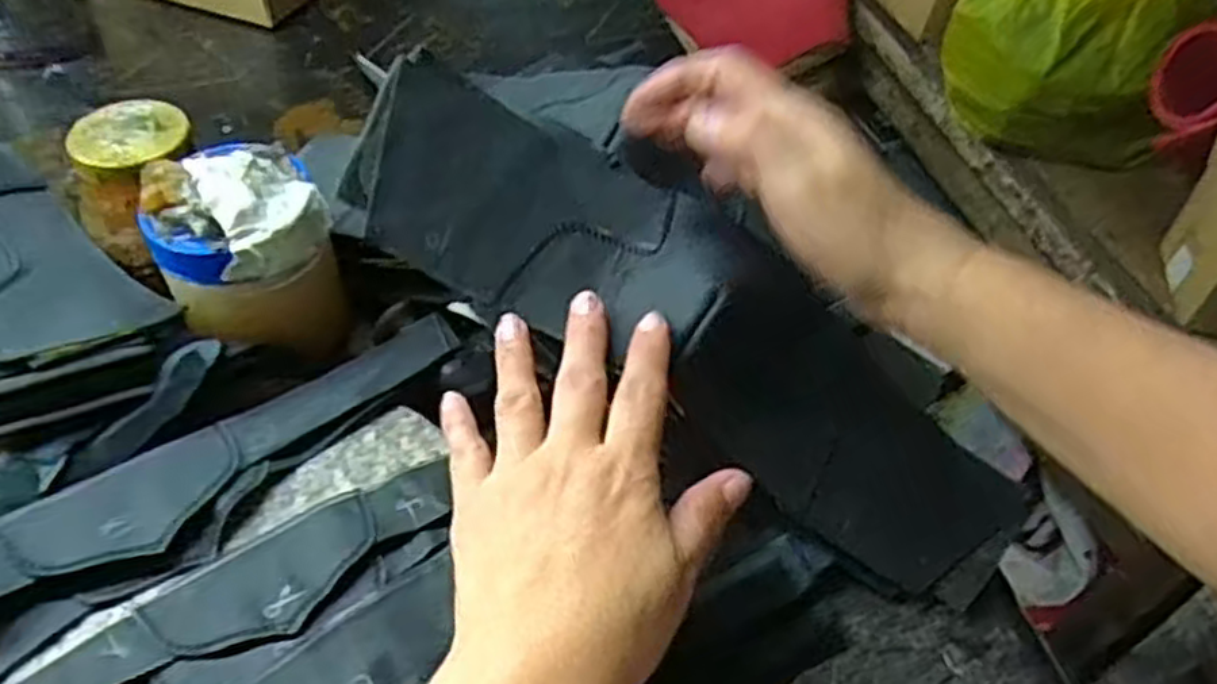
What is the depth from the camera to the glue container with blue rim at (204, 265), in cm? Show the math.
Edges: (289, 157), (350, 327)
Real size across the line of sight ≈ 8.3 cm
Apparent size = √((350 − 289)² + (327 − 157)²) = 181 px
Focal length ≈ 940 px
Distance from the camera = focal length × real size ÷ apparent size = 940 × 8.3 ÷ 181 = 43.1 cm
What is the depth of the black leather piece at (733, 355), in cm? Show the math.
Edges: (378, 100), (1018, 527)
Real size across the line of sight ≈ 33.2 cm
Apparent size = √((1018 − 378)² + (527 − 100)²) = 769 px
Distance from the camera = focal length × real size ÷ apparent size = 940 × 33.2 ÷ 769 = 40.6 cm
